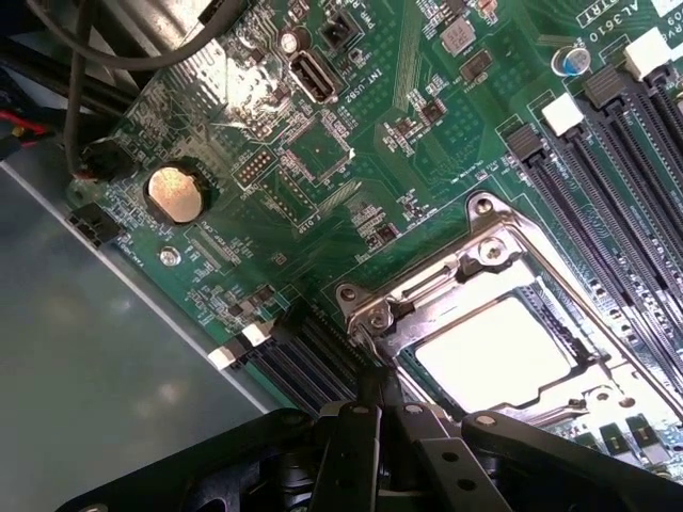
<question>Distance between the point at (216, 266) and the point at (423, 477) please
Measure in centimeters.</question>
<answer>The point at (216, 266) and the point at (423, 477) are 10.8 cm apart.</answer>
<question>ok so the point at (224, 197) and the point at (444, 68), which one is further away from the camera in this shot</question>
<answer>Of the point at (224, 197) and the point at (444, 68), the camera is farther from the point at (224, 197).</answer>
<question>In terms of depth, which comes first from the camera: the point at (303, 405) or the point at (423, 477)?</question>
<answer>Comparing the point at (303, 405) with the point at (423, 477), the nearer to the camera is the point at (423, 477).</answer>
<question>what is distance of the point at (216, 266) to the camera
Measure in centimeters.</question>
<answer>The range from the camera to the point at (216, 266) is 16.0 cm.</answer>
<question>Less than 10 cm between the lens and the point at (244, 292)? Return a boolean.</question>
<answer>False</answer>
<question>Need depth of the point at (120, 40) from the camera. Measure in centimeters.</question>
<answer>In camera coordinates, the point at (120, 40) has a depth of 14.3 cm.</answer>
